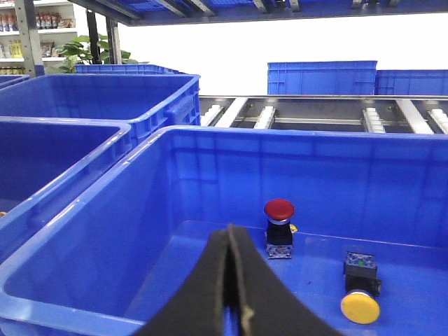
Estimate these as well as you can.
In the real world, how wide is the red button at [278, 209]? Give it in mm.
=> 36 mm
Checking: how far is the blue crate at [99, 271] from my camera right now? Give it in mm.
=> 335 mm
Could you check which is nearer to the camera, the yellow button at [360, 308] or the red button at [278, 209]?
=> the yellow button
